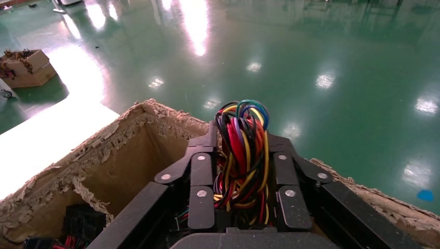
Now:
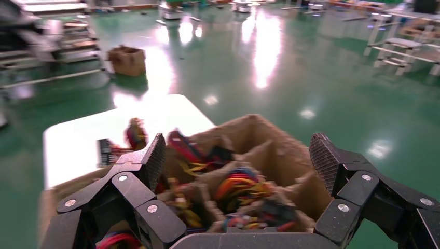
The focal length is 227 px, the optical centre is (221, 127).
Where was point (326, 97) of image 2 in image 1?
[266, 43]
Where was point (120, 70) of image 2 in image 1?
[18, 84]
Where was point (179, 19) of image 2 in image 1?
[81, 2]
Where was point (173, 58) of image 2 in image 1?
[88, 49]
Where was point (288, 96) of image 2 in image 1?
[227, 54]
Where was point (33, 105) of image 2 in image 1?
out of view
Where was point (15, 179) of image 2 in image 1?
out of view
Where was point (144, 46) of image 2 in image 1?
[46, 45]
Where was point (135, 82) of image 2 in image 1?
[46, 92]
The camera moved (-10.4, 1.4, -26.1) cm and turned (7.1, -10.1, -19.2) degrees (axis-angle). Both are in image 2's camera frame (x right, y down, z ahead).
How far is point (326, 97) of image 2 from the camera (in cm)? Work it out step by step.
Same point in image 1: (266, 43)
Lens distortion: small
With the camera's turn undone = (266, 43) rotated by (-7.1, 10.1, 19.2) degrees = (328, 96)
Disparity in x = 328 − 326 = 2 px, too small to triangulate
Estimated depth ≈ 248.9 cm
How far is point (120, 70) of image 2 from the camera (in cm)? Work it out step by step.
Same point in image 1: (18, 84)
Lens distortion: small
With the camera's turn undone = (18, 84) rotated by (-7.1, 10.1, 19.2) degrees = (101, 67)
Disparity in x = 101 − 120 = -19 px
Pixels from centre = 101 − 221 = -120 px
Depth = (focal length × move right − pixels from centre × move ahead) ÷ disparity = (227 × (-10.4) − (-120) × (-26.1)) ÷ (-19) = (-2360.8 − 3132) ÷ (-19) = -5492.8 ÷ (-19) = 289.1 cm
